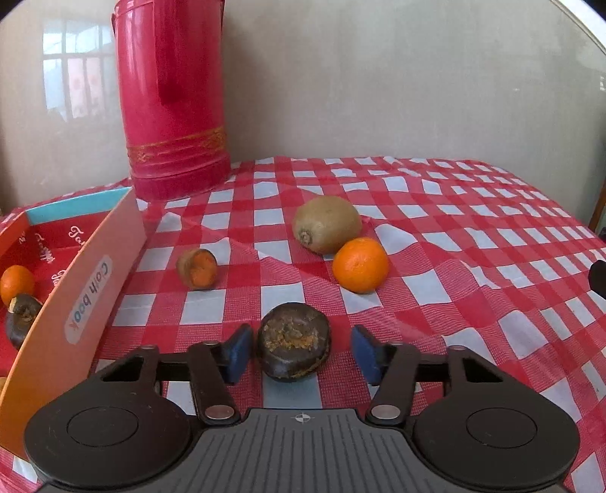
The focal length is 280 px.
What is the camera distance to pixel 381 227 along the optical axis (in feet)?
0.839

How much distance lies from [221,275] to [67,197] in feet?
1.363

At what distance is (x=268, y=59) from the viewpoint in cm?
36.8

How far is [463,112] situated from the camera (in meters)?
0.448

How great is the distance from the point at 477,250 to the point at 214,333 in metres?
0.243

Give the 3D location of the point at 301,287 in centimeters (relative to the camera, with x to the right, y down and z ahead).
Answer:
(-0.1, 1.8, 20.2)

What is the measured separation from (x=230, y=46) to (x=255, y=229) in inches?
12.93

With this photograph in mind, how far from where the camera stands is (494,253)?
23.8cm

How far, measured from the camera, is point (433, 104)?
1.435ft

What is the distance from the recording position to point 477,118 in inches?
17.97

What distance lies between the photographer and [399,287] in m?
0.203

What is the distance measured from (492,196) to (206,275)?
0.413 metres

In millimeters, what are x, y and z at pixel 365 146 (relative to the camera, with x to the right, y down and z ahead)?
(114, -209, 477)

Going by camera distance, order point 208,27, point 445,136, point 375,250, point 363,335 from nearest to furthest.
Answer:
point 363,335 < point 375,250 < point 208,27 < point 445,136

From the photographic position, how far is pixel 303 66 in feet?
1.254

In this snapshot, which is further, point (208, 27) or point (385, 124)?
point (385, 124)

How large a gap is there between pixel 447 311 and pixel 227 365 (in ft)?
0.508

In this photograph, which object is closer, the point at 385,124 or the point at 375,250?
the point at 375,250

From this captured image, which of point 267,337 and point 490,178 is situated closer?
point 267,337

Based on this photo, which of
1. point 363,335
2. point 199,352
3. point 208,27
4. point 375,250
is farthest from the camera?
point 208,27

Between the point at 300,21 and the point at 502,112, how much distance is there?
466mm

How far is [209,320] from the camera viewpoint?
0.582 ft

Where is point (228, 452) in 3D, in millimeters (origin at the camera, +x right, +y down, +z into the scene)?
(-15, 39, 46)
